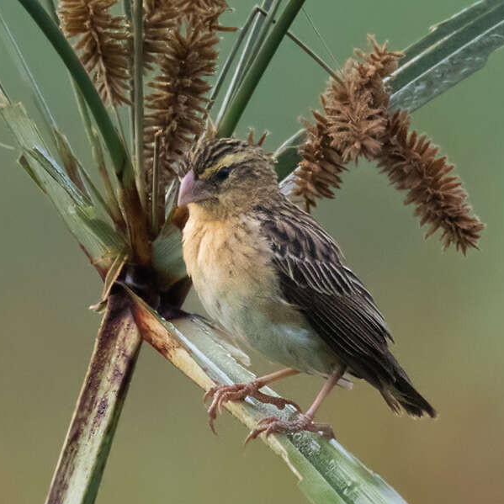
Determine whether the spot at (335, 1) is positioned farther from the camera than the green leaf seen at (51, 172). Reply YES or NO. YES
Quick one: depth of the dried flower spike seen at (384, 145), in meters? ~0.437 meters
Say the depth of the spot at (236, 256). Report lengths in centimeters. ~50.2 centimeters
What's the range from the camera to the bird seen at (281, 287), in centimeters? ~50.0 centimeters
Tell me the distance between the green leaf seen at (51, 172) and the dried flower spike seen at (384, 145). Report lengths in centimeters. ~10.2 centimeters
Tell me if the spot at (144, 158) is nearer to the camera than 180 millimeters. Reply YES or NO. NO
